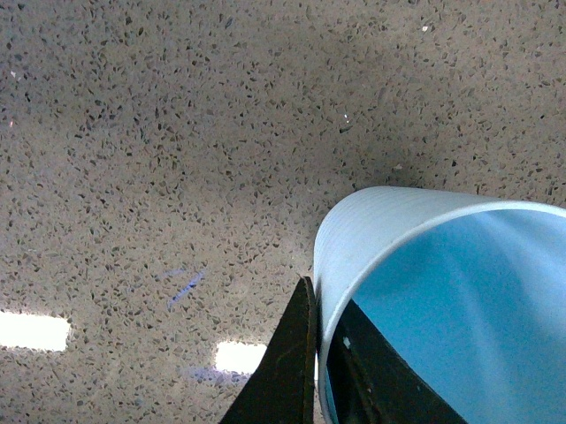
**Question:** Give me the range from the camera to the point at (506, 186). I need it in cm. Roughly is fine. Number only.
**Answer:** 16

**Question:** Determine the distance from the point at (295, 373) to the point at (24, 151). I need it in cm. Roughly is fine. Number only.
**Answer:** 15

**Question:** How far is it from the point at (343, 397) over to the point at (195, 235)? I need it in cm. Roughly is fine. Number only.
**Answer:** 10

